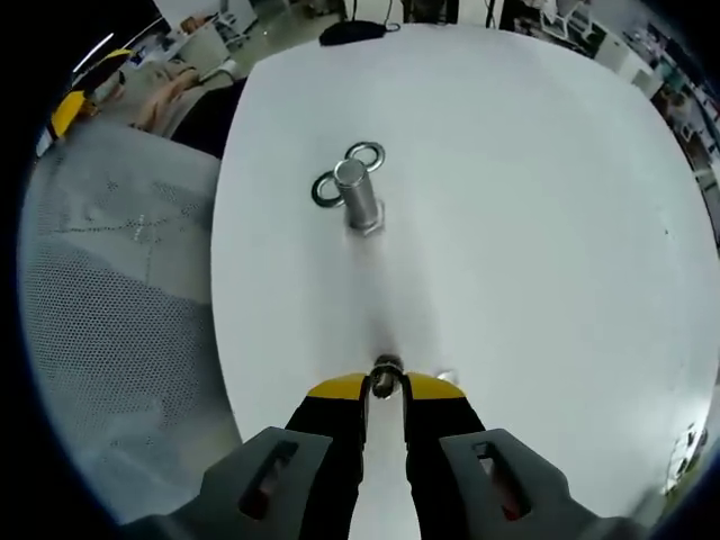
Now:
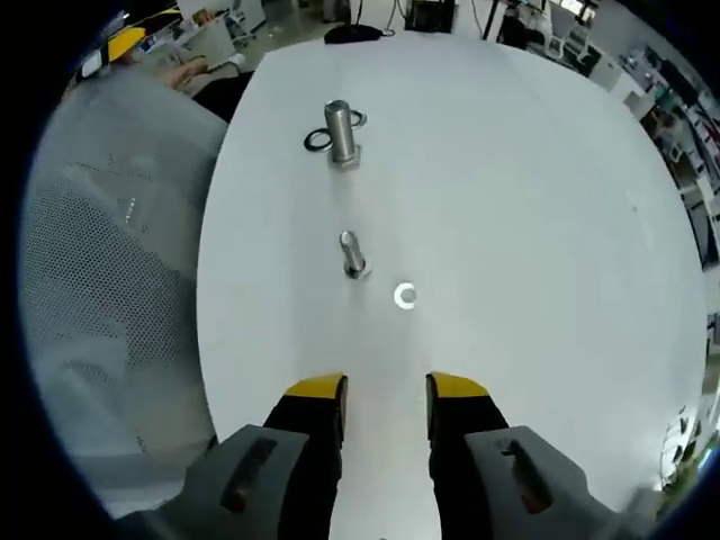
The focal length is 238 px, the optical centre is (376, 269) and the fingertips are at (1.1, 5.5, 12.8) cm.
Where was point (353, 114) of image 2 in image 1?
[369, 150]
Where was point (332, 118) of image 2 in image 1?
[348, 191]
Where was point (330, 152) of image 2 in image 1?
[346, 214]
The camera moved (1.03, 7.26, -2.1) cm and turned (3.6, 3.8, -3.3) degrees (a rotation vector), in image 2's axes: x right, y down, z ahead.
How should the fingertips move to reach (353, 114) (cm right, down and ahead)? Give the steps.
Same point in image 1: (369, 150)
Lens distortion: too large to triangulate
Depth by eye: about 21.9 cm
Right of the camera: about -2.5 cm
Down from the camera: about -17.0 cm
Offset = (right, down, depth) - fingertips = (-2.5, -17.0, 21.9) - (1.1, 5.5, 12.8) = (-3.6, -22.5, 9.1) cm
Between the fingers? no
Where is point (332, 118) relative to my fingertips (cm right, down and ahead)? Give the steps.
Same point in image 1: (348, 191)
Lens distortion: too large to triangulate
Depth by eye: about 14.5 cm
Right of the camera: about -3.2 cm
Down from the camera: about -10.9 cm
Offset = (right, down, depth) - fingertips = (-3.2, -10.9, 14.5) - (1.1, 5.5, 12.8) = (-4.3, -16.4, 1.7) cm
Between the fingers? no
